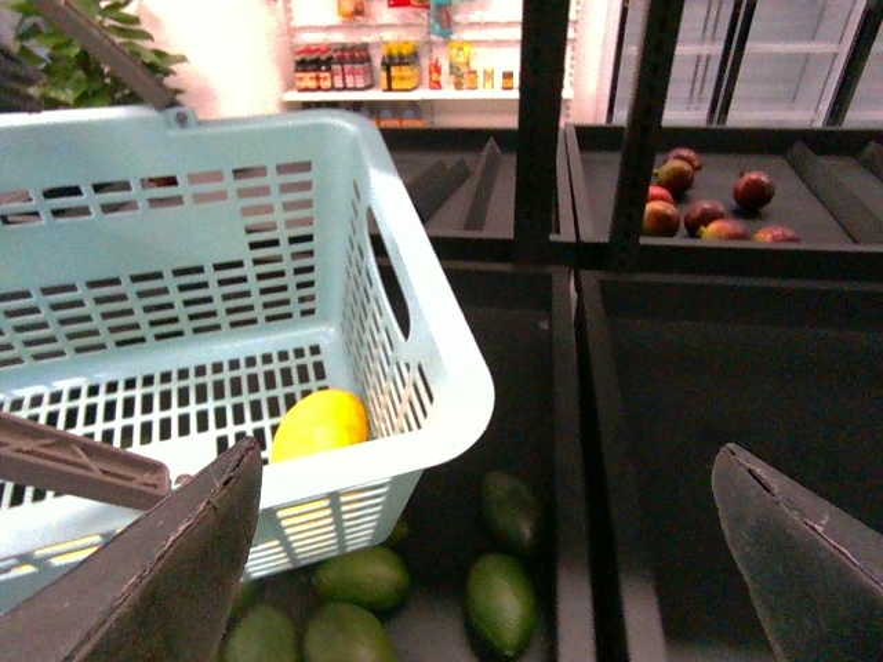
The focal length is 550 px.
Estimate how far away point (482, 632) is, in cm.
39.8
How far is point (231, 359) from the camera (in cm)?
47.9
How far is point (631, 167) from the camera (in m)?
0.737
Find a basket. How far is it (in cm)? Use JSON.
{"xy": [191, 279], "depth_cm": 43.6}
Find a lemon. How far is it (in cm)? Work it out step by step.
Location: (329, 419)
Edge pixels: (276, 431), (365, 410)
Size in pixels = sqrt((365 - 276)^2 + (431 - 410)^2) = 91 px
True size: about 6.1 cm
Distance from the camera = focal length * true size / size in pixels = 550 * 6.1 / 91 = 36.9 cm
